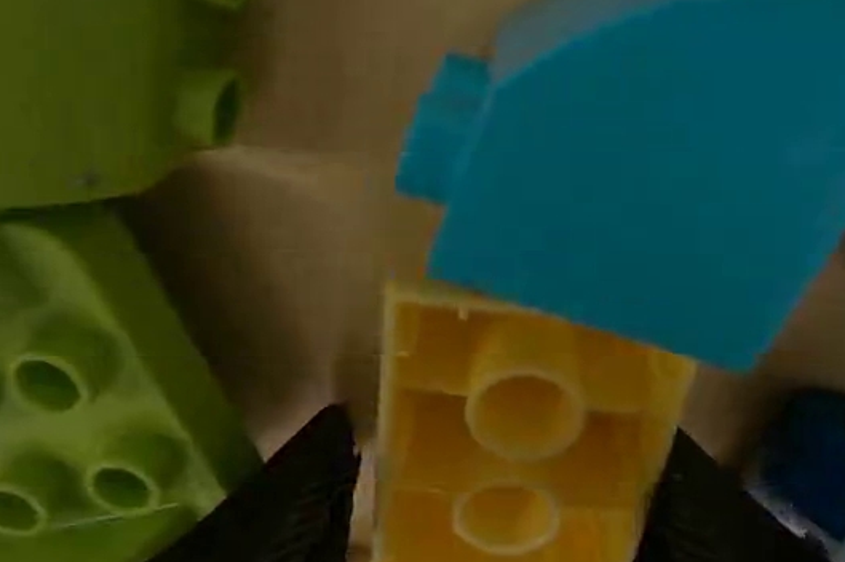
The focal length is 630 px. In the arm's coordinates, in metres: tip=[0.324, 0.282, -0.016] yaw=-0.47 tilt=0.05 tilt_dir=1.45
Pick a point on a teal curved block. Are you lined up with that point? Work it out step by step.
Teal curved block: at (692, 155)
Going straight down, the gripper lands at: (484, 435)
Gap right in the image ≈ 0.016 m
Gap up in the image ≈ 0.055 m
Image right, in the arm's axes = (cos(yaw), sin(yaw)) = (cos(-0.47), sin(-0.47)) = (0.892, -0.453)
Image up, in the arm's axes = (-sin(yaw), cos(yaw)) = (0.453, 0.892)
Move = gap right × image right + gap up × image up = 0.016 × (0.892, -0.453) + 0.055 × (0.453, 0.892) = (0.039, 0.042) m
New position = tip + move = (0.324, 0.282) + (0.039, 0.042) = (0.363, 0.324) m
Distance to move = √(0.039² + 0.042²) = 0.057 m
Lined up (within 0.02 m)? 0.057 ≥ 0.02, so no
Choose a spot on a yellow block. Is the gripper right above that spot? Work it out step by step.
Yellow block: at (516, 433)
Going straight down, the gripper lands at: (484, 435)
Gap right in the image ≈ 0.004 m
Gap up in the image ≈ 0.021 m
Image right, in the arm's axes = (cos(yaw), sin(yaw)) = (cos(-0.47), sin(-0.47)) = (0.892, -0.453)
Image up, in the arm's axes = (-sin(yaw), cos(yaw)) = (0.453, 0.892)
Move = gap right × image right + gap up × image up = 0.004 × (0.892, -0.453) + 0.021 × (0.453, 0.892) = (0.013, 0.017) m
New position = tip + move = (0.324, 0.282) + (0.013, 0.017) = (0.337, 0.299) m
Distance to move = √(0.013² + 0.017²) = 0.021 m
Lined up (within 0.02 m)? 0.021 ≥ 0.02, so no
